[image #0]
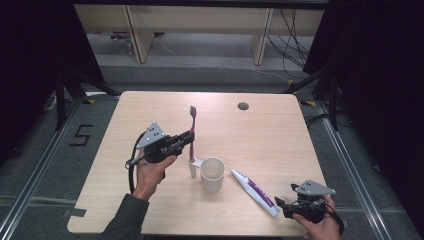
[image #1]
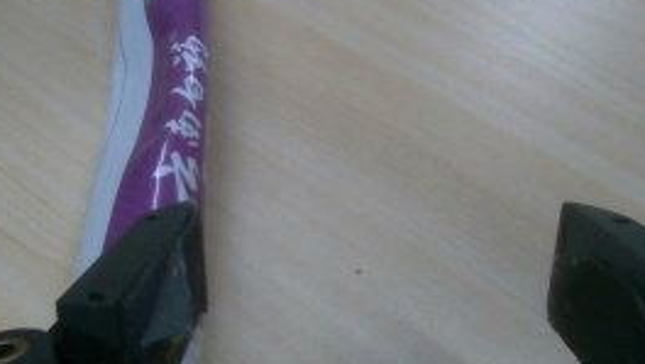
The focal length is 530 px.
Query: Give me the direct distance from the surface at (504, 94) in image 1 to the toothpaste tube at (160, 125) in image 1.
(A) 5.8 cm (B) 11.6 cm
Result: (B)
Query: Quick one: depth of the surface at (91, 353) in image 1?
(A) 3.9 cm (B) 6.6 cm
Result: (B)
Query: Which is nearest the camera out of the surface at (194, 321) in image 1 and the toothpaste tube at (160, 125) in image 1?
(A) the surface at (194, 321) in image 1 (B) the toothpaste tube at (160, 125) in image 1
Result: (A)
